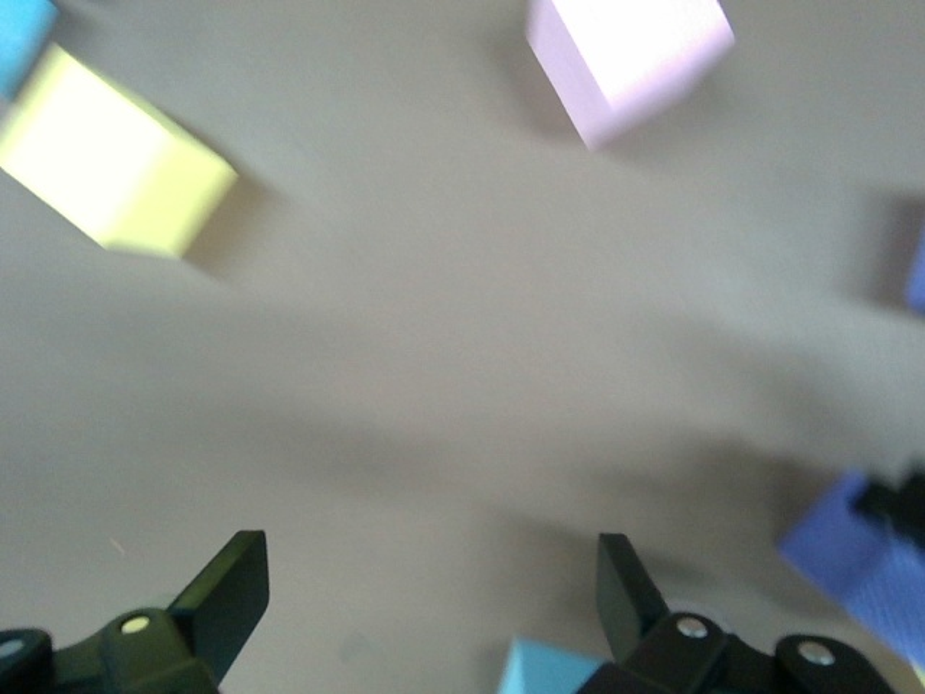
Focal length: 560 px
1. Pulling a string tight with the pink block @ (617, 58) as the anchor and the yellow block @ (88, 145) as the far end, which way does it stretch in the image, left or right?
Left.
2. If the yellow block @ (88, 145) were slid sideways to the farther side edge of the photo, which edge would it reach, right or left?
Right.
